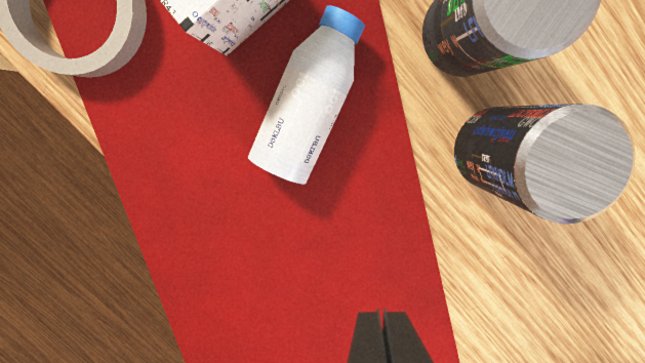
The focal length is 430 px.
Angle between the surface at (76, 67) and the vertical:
90 degrees
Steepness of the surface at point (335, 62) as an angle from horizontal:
30 degrees
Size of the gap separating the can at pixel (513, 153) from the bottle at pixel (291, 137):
9.4 cm
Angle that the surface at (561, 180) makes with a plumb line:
90 degrees
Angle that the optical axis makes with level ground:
81 degrees
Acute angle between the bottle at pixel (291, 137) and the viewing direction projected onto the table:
23 degrees
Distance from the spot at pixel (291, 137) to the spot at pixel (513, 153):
14.2 cm
